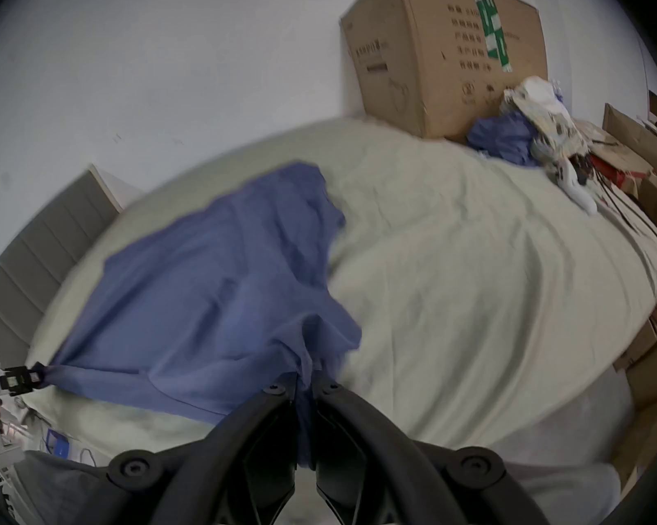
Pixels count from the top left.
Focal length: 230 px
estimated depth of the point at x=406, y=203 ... 33.3 cm.
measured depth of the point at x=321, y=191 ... 38.3 cm.
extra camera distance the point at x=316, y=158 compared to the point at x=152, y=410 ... 39.1 cm.
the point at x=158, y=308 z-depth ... 26.2 cm.
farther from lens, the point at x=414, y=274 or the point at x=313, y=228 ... The point at x=313, y=228.
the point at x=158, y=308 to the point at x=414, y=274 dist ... 33.3 cm.
